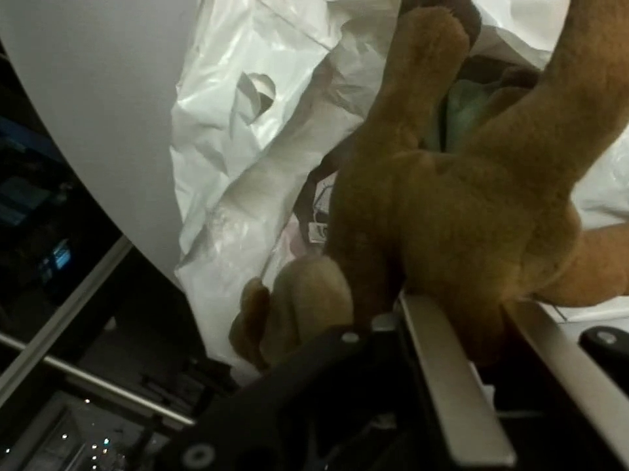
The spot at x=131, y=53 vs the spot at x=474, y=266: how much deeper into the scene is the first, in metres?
0.271m
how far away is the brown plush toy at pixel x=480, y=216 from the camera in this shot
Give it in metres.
0.118m
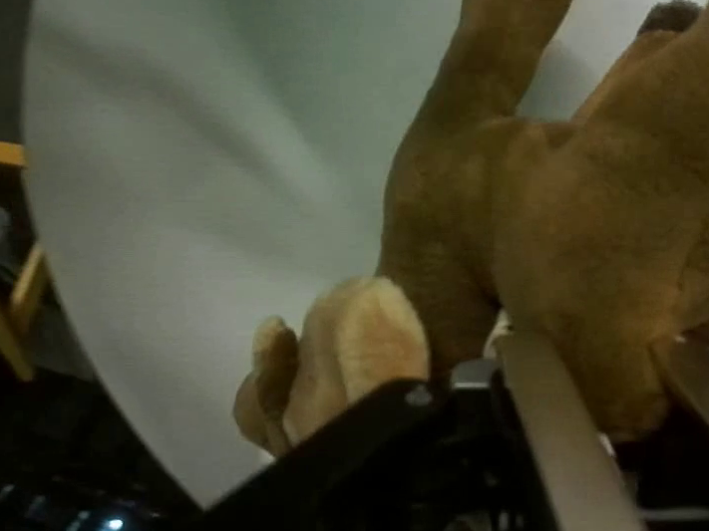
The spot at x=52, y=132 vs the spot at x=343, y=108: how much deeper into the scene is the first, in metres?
0.098m
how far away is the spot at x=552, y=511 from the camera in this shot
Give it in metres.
0.083m
